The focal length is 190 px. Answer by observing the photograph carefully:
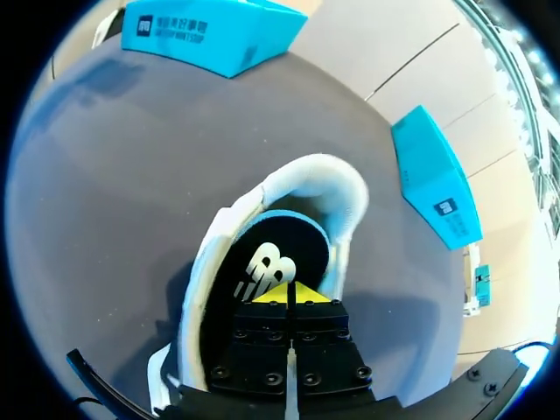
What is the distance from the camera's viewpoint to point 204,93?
7.90 inches

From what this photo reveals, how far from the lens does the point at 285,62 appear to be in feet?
1.126

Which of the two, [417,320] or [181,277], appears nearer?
[181,277]

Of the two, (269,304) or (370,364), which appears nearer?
(269,304)

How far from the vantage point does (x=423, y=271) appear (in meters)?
0.307

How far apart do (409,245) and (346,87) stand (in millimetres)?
479

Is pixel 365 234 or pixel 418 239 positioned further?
pixel 418 239

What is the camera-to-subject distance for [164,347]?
0.308ft

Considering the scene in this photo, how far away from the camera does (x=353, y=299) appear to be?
20.0 cm

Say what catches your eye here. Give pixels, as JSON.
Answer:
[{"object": "dark insole", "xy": [282, 249]}]

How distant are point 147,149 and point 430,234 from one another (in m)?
0.583

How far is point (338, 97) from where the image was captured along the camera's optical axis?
38.0 centimetres

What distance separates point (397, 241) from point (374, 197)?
0.297 feet

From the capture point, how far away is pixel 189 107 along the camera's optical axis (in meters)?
0.183

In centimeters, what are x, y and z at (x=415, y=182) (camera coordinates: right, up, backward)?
(26.4, 7.0, -32.9)

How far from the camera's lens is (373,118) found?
1.441 ft

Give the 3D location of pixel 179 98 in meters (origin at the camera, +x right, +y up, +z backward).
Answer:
(-0.154, 0.160, -0.179)

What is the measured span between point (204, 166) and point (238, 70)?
7.97 inches
